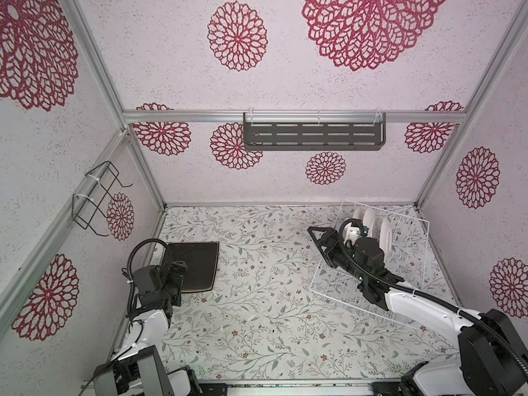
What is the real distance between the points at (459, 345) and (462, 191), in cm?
75.5
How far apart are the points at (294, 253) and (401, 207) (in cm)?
55.1
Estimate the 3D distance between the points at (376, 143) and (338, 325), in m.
0.63
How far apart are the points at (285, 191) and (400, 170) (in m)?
0.50
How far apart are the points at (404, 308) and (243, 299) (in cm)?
54.0
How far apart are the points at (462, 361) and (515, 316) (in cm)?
50.4
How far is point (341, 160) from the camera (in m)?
1.12
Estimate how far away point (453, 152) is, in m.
1.04
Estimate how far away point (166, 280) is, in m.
0.77
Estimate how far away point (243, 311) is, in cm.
92.2
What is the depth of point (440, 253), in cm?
113.7
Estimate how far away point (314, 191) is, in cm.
124.4
